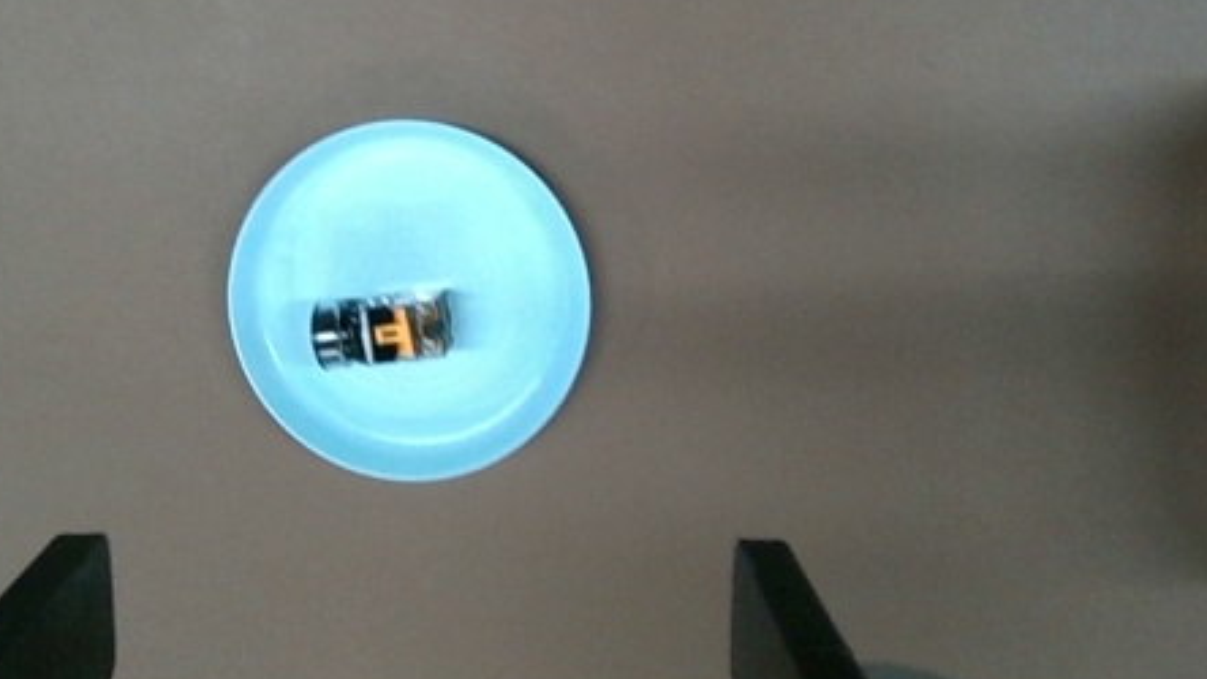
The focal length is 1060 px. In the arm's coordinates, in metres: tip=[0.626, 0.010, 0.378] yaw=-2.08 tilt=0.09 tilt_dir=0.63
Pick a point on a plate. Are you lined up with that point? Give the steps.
Plate: pixel (509, 234)
Spot straight below the gripper: (528, 281)
Gap right in the picture: about -0.009 m
Gap up in the picture: about 0.025 m
Picture right, in the arm's axes = (cos(yaw), sin(yaw)) = (cos(-2.08), sin(-2.08)) = (-0.487, -0.873)
Picture up, in the arm's axes = (-sin(yaw), cos(yaw)) = (0.873, -0.487)
Move = gap right * picture right + gap up * picture up = -0.009 * (-0.487, -0.873) + 0.025 * (0.873, -0.487) = (0.026, -0.004) m
New position = tip + move = (0.626, 0.010) + (0.026, -0.004) = (0.652, 0.006) m
Distance to move = sqrt(0.026^2 + (-0.004)^2) = 0.026 m
Lined up (within 0.02 m)? 0.026 >= 0.02, so no
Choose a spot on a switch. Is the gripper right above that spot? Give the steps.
Switch: pixel (384, 332)
Spot straight below the gripper: (528, 281)
Gap right in the picture: about -0.070 m
Gap up in the picture: about -0.021 m
Picture right, in the arm's axes = (cos(yaw), sin(yaw)) = (cos(-2.08), sin(-2.08)) = (-0.487, -0.873)
Picture up, in the arm's axes = (-sin(yaw), cos(yaw)) = (0.873, -0.487)
Move = gap right * picture right + gap up * picture up = -0.070 * (-0.487, -0.873) + (-0.021) * (0.873, -0.487) = (0.016, 0.071) m
New position = tip + move = (0.626, 0.010) + (0.016, 0.071) = (0.642, 0.081) m
Distance to move = sqrt(0.016^2 + 0.071^2) = 0.073 m
Lined up (within 0.02 m)? 0.073 >= 0.02, so no
